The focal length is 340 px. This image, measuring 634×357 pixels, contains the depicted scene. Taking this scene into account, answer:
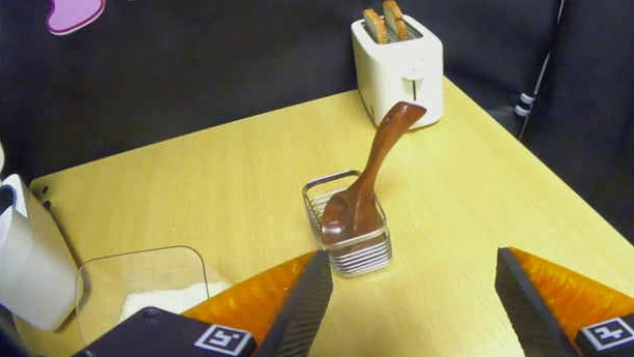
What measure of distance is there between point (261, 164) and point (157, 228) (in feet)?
0.74

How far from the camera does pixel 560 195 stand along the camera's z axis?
0.38 m

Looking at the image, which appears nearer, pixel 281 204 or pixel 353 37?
pixel 281 204

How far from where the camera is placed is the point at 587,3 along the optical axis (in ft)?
1.28

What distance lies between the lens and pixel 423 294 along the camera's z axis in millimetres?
348

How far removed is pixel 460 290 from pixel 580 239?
7.01 inches

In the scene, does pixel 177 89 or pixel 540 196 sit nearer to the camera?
pixel 540 196

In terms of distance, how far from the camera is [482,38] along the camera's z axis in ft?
1.93

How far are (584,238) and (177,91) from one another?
2.307ft

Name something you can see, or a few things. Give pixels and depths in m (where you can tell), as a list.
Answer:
- white toaster [399,71]: 0.467 m
- wooden spoon [370,170]: 0.322 m
- white rice cooker [19,258]
- wooden table [234,190]: 0.538 m
- chopstick holder [348,239]: 0.329 m

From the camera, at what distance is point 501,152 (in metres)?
0.47

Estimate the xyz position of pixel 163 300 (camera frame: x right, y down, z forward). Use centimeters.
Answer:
(-21.5, 19.3, 38.7)

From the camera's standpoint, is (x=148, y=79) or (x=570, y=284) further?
(x=148, y=79)

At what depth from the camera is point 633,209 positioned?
0.47 metres

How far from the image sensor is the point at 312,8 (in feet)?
1.66

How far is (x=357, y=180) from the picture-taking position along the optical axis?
0.34m

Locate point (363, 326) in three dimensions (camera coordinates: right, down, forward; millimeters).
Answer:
(40, 189, 338)

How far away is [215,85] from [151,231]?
31.7 centimetres
